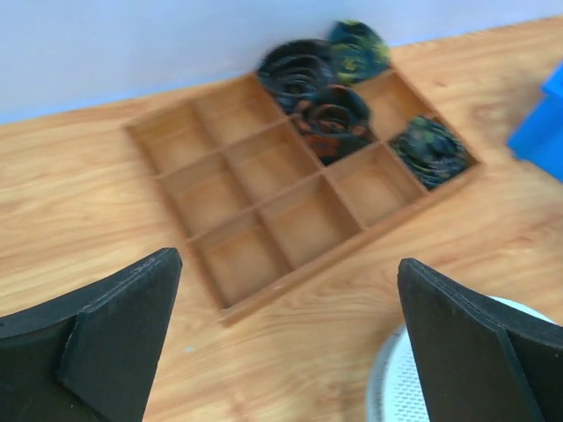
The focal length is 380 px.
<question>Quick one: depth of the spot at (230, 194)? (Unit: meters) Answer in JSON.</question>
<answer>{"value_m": 0.461}</answer>
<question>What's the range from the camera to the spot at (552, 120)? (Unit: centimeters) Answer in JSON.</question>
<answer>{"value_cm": 43.3}</answer>
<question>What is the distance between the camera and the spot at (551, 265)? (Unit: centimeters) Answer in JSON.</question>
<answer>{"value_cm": 43.1}</answer>
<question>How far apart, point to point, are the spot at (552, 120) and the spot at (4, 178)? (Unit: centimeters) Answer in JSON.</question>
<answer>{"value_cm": 66.3}</answer>
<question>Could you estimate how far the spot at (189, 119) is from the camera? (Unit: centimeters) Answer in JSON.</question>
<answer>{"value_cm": 49.3}</answer>
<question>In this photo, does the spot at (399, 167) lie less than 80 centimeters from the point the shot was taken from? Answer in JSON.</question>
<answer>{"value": true}</answer>
